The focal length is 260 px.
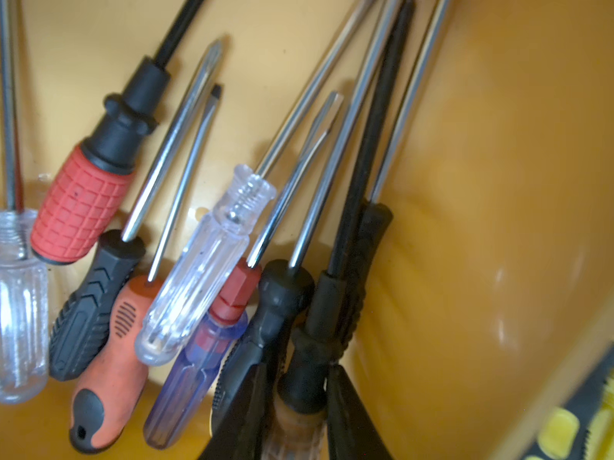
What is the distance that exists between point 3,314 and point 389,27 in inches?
6.86

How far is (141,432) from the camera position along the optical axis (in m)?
0.12

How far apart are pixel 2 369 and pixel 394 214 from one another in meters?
0.17

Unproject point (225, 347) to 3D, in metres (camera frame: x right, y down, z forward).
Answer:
(-0.032, 0.043, 0.100)

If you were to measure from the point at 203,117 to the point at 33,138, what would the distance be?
0.07m

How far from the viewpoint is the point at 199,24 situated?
3.32 inches

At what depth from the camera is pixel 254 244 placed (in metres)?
0.10

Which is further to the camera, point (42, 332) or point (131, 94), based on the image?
point (42, 332)

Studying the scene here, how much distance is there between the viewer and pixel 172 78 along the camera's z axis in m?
0.09

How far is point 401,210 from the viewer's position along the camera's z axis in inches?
3.62

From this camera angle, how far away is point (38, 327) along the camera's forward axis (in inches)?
4.05

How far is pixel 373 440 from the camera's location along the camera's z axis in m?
0.06

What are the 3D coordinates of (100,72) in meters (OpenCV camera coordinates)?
(-0.073, -0.052, 0.085)

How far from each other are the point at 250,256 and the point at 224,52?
0.221 feet

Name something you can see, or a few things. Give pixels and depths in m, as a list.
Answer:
- red-and-black handled screwdriver [82, 207]: 0.085 m

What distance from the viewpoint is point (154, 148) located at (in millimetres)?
94
